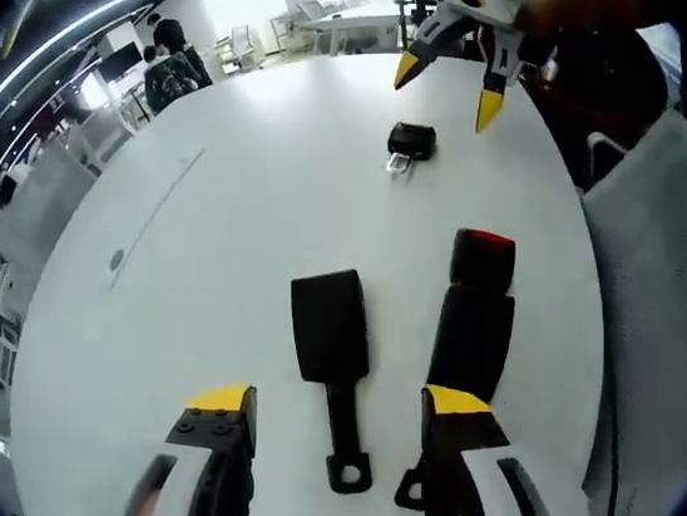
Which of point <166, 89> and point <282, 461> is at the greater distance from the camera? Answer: Point <166, 89>
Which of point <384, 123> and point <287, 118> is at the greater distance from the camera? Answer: Point <287, 118>
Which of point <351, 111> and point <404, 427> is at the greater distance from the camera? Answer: Point <351, 111>
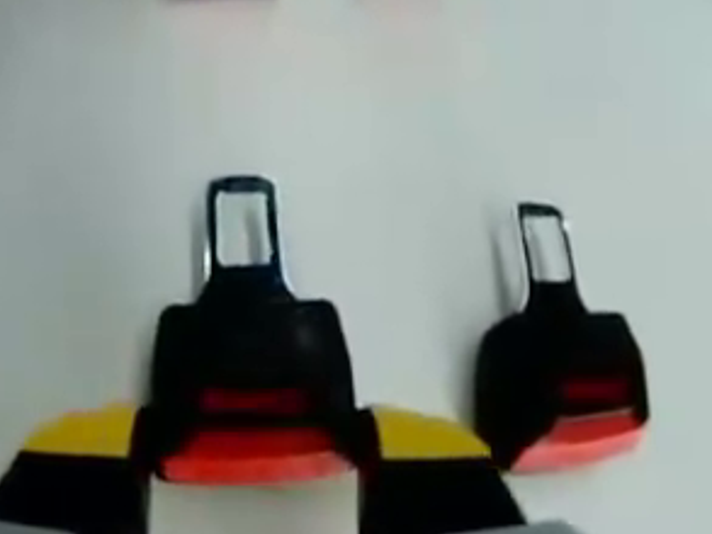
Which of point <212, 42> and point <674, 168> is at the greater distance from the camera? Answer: Point <674, 168>
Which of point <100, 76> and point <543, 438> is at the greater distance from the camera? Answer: Point <100, 76>
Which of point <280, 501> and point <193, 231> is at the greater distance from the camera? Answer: Point <193, 231>
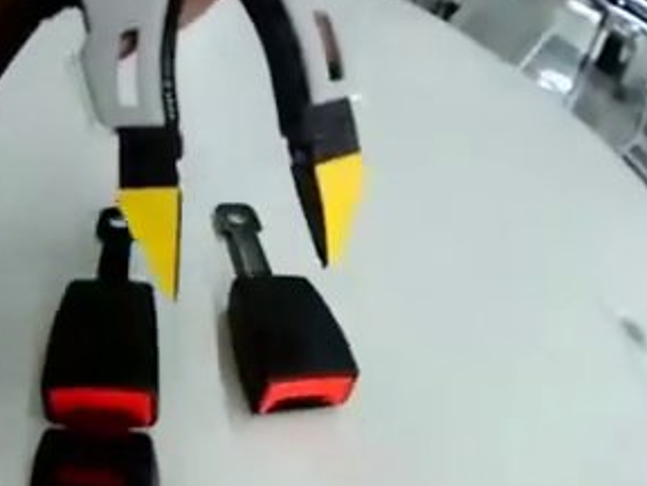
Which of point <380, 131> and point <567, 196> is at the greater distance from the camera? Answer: Point <567, 196>
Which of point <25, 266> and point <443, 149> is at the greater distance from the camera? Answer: Point <443, 149>
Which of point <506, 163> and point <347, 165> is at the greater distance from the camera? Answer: Point <506, 163>
